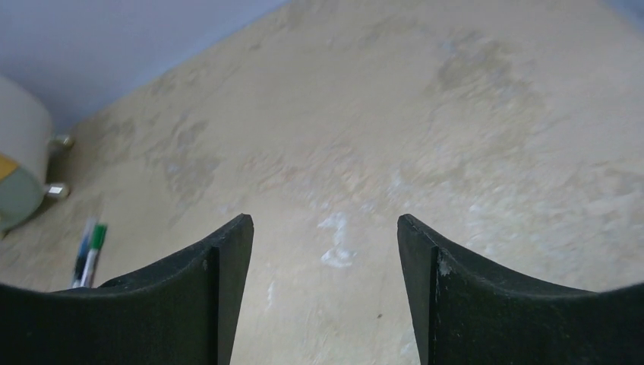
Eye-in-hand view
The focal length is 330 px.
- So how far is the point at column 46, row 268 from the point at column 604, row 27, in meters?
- 0.794 meters.
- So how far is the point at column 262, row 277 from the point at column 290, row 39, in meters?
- 0.366 meters.
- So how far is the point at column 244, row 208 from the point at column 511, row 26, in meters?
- 0.380 meters.
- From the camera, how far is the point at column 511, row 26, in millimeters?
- 374 millimeters.
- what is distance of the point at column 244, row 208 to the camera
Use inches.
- 16.0 inches.
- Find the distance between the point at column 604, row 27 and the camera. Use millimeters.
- 333 millimeters.
